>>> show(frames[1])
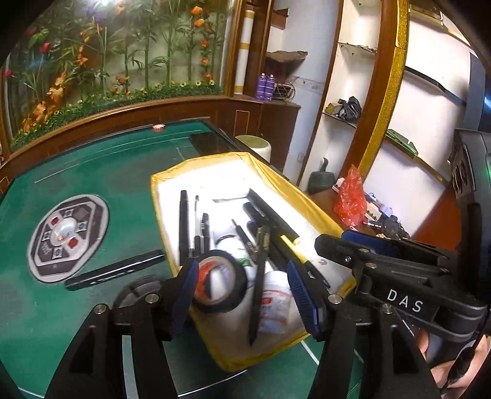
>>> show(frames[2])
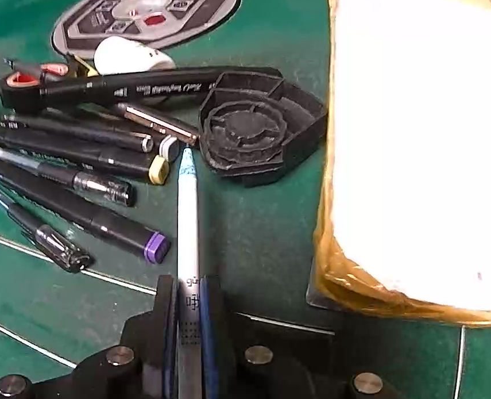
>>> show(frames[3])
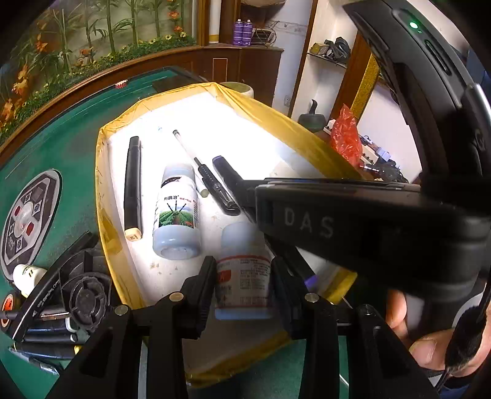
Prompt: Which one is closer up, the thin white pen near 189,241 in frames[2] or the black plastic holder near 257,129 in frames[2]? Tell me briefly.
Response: The thin white pen is closest.

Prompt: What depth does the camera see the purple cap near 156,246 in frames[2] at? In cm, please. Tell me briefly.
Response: Maybe 15.3 cm.

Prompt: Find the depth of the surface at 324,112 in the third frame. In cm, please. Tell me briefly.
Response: Roughly 108.7 cm.

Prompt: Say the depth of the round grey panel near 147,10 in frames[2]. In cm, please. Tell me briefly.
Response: It's about 29.6 cm away.

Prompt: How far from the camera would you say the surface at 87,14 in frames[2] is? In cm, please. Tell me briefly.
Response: I'd estimate 30.5 cm.

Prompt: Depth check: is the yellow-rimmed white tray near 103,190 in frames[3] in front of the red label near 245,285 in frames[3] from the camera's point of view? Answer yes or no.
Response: no

